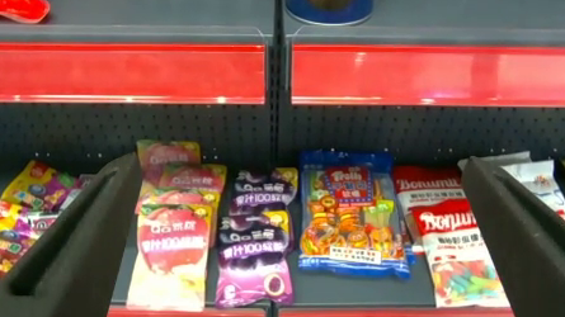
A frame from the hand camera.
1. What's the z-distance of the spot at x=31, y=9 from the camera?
Around 11.5 in.
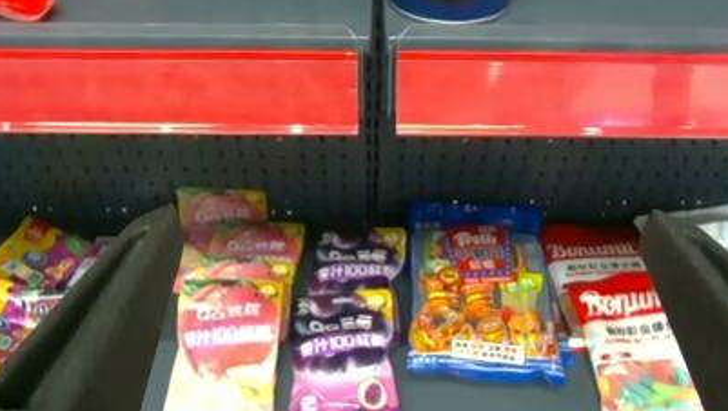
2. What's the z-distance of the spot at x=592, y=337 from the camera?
Around 23.7 in.
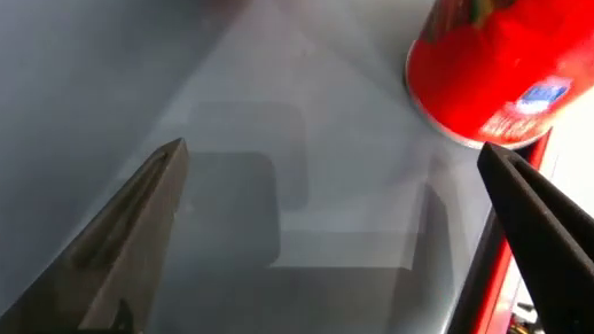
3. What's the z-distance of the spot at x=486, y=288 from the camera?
Around 5.2 in.
